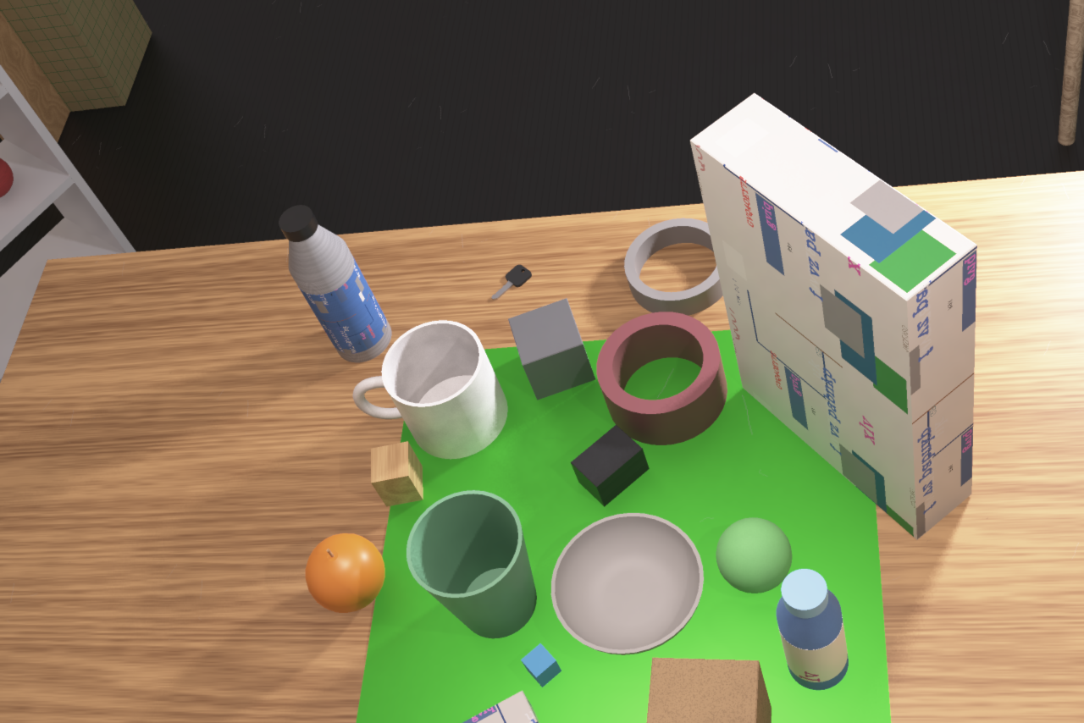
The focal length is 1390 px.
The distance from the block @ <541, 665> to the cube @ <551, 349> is 271 mm.
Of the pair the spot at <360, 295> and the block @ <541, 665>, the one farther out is the spot at <360, 295>.
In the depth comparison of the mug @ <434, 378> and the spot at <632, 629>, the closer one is the spot at <632, 629>.
